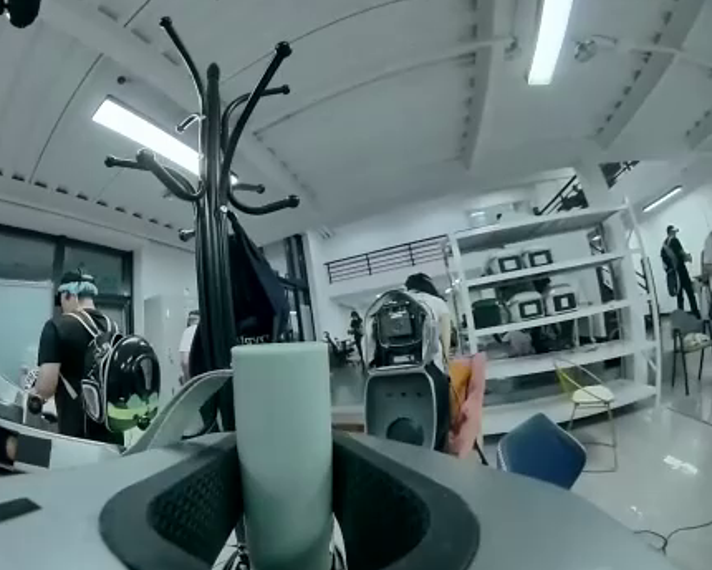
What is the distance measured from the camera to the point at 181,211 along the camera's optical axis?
256.2 cm

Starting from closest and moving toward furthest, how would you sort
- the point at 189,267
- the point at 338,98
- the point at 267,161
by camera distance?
1. the point at 338,98
2. the point at 267,161
3. the point at 189,267

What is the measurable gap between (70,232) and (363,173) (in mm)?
3477

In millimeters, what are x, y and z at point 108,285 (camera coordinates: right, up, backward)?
(-2999, 68, -2124)

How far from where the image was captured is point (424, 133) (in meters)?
2.363

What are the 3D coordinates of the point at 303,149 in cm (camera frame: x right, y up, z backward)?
(-44.9, 131.6, -225.9)

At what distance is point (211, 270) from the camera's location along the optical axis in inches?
11.73

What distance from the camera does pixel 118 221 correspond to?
206.7cm

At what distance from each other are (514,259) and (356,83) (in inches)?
77.78

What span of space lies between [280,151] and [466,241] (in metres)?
1.898

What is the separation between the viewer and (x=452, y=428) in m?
1.443

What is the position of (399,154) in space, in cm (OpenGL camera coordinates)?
(51.5, 139.9, -265.4)

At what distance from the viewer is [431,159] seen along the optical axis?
2817mm

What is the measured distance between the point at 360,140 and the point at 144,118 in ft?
6.028

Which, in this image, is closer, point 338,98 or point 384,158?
point 338,98

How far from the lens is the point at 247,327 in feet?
1.055

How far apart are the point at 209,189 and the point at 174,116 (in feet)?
6.251

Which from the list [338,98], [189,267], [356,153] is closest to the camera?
[338,98]

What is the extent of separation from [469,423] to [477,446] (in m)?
0.643

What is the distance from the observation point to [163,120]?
1.354m

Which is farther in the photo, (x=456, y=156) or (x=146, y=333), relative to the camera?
(x=456, y=156)

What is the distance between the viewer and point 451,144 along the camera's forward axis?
101.54 inches

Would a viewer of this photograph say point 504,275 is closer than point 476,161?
Yes
